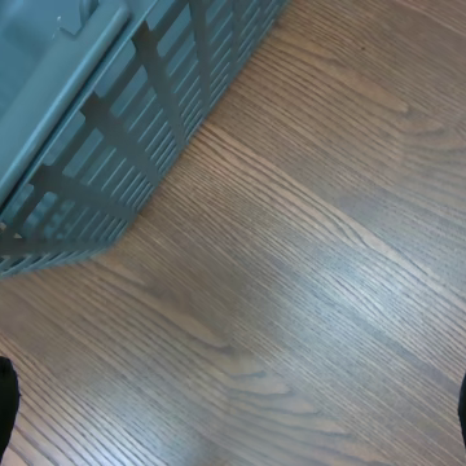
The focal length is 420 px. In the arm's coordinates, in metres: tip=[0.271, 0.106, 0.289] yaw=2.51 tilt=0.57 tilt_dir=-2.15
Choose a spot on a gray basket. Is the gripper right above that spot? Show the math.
Gray basket: pixel (58, 95)
Spot straight below the gripper: (240, 308)
Error right in the picture ≈ -0.059 m
Error up in the picture ≈ 0.084 m
Picture right, in the arm's axes = (cos(yaw), sin(yaw)) = (cos(2.51), sin(2.51)) = (-0.807, 0.590)
Picture up, in the arm's axes = (-sin(yaw), cos(yaw)) = (-0.590, -0.807)
Move = error right × picture right + error up × picture up = -0.059 × (-0.807, 0.590) + 0.084 × (-0.590, -0.807) = (-0.002, -0.103) m
New position = tip + move = (0.271, 0.106) + (-0.002, -0.103) = (0.269, 0.003) m
Distance to move = √((-0.002)² + (-0.103)²) = 0.103 m
Lined up (within 0.02 m)? 0.103 ≥ 0.02, so no
